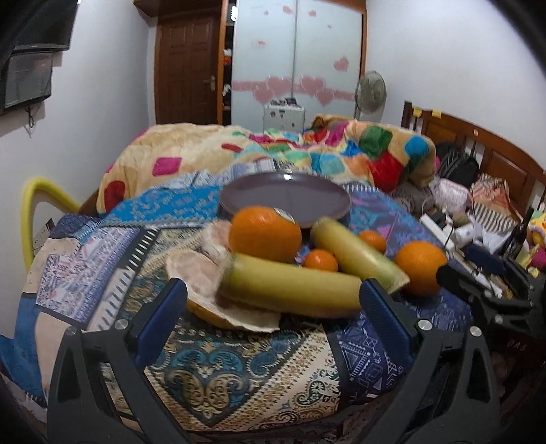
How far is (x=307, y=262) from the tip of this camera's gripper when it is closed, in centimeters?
5.9

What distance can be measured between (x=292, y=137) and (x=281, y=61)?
1250mm

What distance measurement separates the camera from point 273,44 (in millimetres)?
1535

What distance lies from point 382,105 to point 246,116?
4.427 ft

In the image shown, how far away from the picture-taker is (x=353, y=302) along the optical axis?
0.455 ft

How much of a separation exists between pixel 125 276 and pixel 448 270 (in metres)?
0.29

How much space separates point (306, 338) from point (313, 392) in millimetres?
43

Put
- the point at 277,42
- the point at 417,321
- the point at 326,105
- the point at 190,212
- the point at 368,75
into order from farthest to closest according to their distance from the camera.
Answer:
the point at 326,105, the point at 277,42, the point at 368,75, the point at 190,212, the point at 417,321

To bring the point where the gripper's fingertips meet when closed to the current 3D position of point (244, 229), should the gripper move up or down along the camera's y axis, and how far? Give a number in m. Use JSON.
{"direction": "up", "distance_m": 0.028}

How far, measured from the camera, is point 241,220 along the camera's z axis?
178mm

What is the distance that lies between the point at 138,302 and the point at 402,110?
2.05 metres

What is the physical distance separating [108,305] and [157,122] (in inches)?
112.02

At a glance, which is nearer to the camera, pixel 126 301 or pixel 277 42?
pixel 126 301

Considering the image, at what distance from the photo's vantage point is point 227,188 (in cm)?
32.4

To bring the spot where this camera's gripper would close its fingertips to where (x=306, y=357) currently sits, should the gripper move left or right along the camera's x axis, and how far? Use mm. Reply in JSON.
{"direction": "right", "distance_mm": 23}

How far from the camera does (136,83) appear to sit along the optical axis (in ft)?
5.32

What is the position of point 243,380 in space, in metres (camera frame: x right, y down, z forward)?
(-0.019, 0.102, 0.103)

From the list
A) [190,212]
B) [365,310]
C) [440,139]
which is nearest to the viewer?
[365,310]

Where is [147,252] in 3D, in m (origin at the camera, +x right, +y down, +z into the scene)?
(-0.149, 0.038, 0.212)

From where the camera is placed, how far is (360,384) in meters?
0.10

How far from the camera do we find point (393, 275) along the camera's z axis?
0.490 ft

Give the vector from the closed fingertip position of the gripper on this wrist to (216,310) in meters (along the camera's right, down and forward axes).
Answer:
(-0.041, 0.030, 0.006)

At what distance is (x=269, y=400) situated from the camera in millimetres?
94

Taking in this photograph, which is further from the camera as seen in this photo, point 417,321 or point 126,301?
point 126,301

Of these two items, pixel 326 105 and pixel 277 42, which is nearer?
pixel 277 42

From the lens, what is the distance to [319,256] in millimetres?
183

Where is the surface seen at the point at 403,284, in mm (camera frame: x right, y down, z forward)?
(105, 52, 141)
